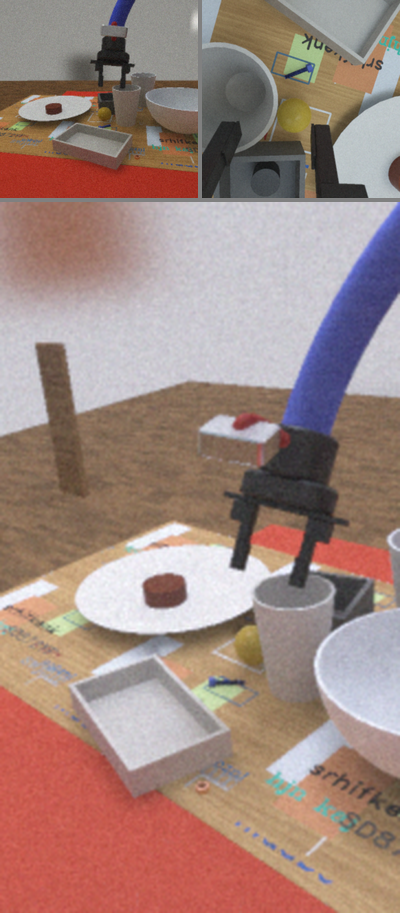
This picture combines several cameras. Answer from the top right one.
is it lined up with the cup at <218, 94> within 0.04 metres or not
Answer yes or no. No.
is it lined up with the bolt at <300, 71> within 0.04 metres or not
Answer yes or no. Yes.
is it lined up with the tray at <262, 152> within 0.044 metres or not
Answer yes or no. No.
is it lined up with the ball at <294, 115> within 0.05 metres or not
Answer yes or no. Yes.
